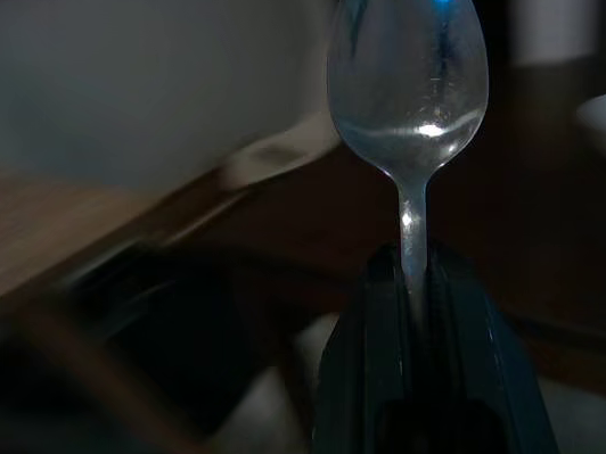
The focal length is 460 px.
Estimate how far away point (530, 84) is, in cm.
85.7
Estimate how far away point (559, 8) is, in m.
0.90
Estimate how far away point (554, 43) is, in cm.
94.0
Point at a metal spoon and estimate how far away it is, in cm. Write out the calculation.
Pixel: (410, 79)
Edge pixels: (335, 128), (478, 128)
Size in pixels = 478 - 335 = 143 px
True size: about 3.7 cm
Distance from the camera = focal length * true size / size in pixels = 460 * 3.7 / 143 = 11.9 cm
